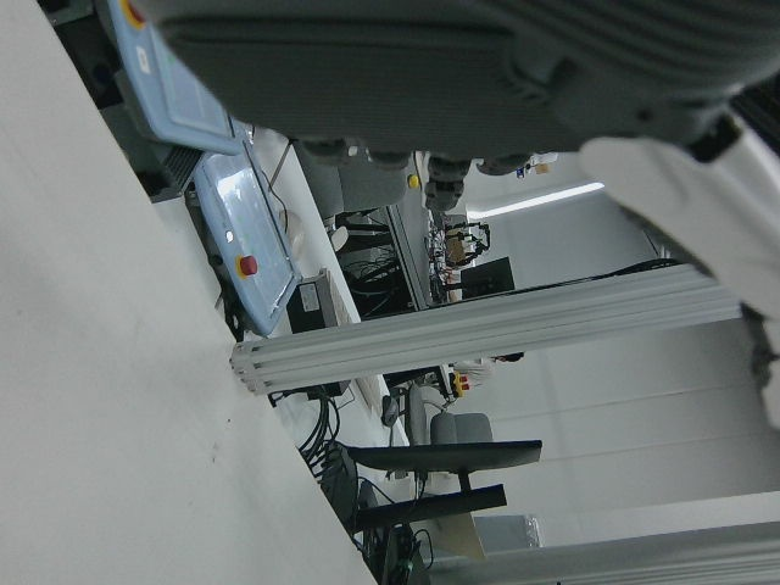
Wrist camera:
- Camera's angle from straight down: 78 deg
